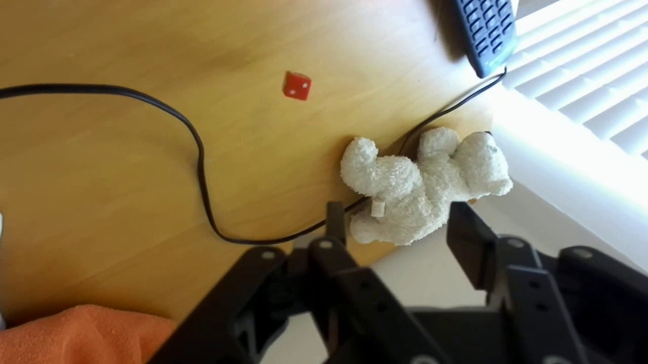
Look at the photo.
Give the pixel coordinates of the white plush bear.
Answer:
(430, 192)
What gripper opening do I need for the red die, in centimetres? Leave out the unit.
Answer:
2.2
